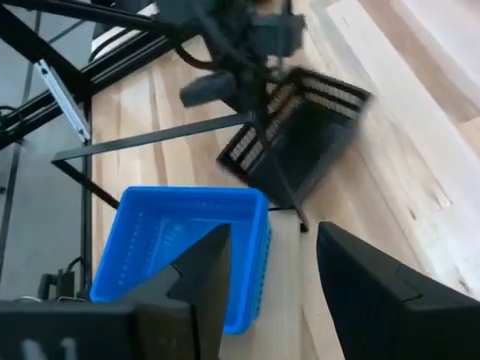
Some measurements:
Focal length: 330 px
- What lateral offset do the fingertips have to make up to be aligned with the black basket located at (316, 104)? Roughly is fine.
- Something like 9 centimetres right.
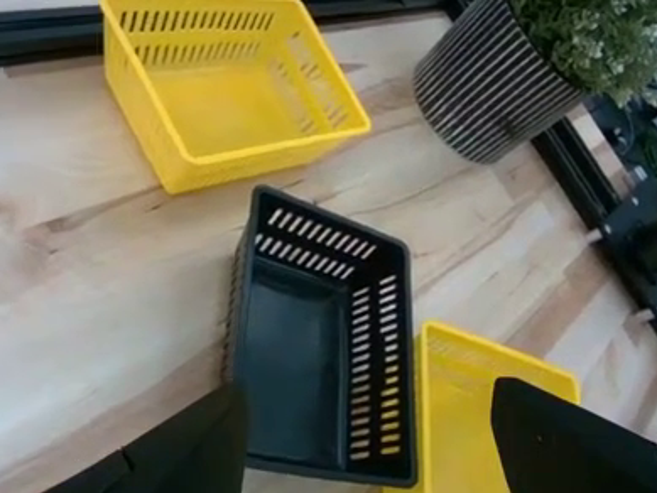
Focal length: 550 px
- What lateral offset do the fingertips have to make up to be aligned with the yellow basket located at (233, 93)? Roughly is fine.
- Something like 7 centimetres left.
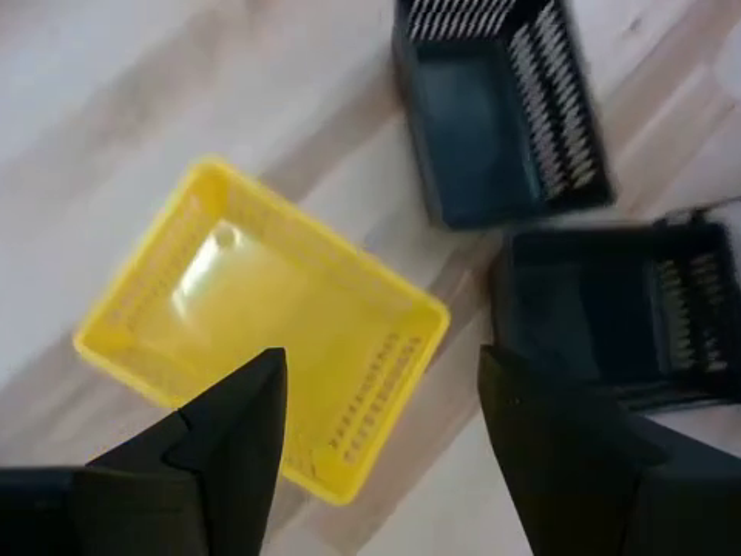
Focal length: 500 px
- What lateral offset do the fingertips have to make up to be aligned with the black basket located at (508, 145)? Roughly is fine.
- Something like 11 centimetres right.
